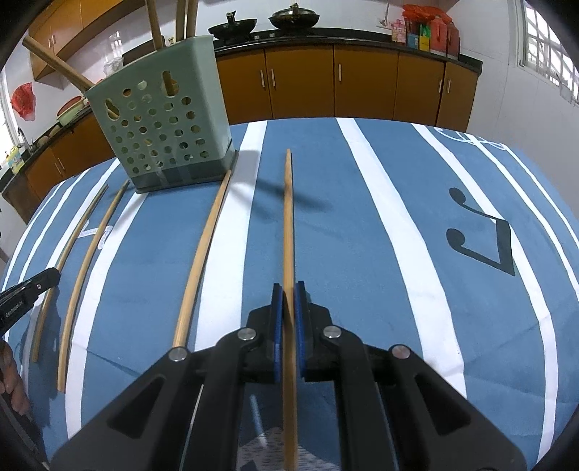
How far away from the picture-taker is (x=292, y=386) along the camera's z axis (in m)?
0.095

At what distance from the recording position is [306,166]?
0.220m

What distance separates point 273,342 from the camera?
0.232ft

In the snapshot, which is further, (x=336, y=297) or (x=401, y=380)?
(x=336, y=297)

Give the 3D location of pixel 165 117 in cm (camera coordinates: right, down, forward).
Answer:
(-11.0, -10.6, 15.6)

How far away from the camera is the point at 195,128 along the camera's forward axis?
0.563ft

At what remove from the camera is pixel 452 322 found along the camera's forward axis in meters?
0.106

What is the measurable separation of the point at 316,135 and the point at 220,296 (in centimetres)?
22.8

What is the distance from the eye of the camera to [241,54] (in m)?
0.891

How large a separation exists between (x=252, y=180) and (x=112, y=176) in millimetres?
263

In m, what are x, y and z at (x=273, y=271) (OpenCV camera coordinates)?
(-0.010, 0.023, 0.144)

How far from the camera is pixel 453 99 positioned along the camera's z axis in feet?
3.437

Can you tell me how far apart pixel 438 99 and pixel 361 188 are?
63.21 inches

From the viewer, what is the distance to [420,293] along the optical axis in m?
0.123

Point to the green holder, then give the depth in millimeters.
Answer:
[163, 123], 161 millimeters

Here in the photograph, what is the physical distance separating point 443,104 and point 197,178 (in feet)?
5.712

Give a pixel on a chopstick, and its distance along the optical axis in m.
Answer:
[288,217], 0.168 m

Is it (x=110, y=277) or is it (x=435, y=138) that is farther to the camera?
(x=435, y=138)

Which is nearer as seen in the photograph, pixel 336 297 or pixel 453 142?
pixel 336 297
